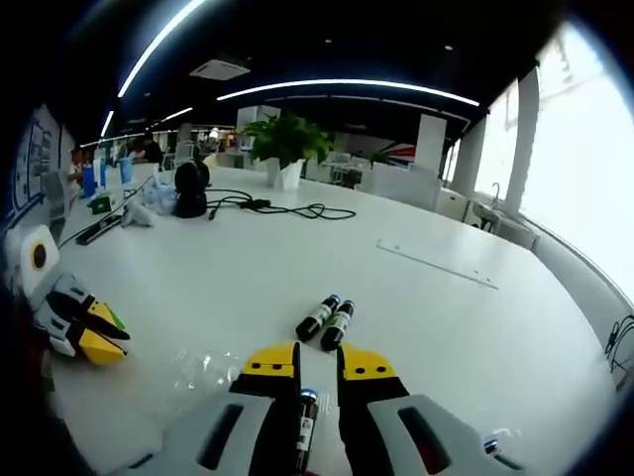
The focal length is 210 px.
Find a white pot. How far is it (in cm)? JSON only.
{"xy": [284, 178], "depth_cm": 81.2}
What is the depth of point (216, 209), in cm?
47.9
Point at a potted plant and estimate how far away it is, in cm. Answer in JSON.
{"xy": [287, 139], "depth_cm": 68.4}
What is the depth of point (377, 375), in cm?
7.2
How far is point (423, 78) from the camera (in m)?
2.874
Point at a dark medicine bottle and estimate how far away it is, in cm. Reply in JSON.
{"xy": [309, 409], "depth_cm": 11.5}
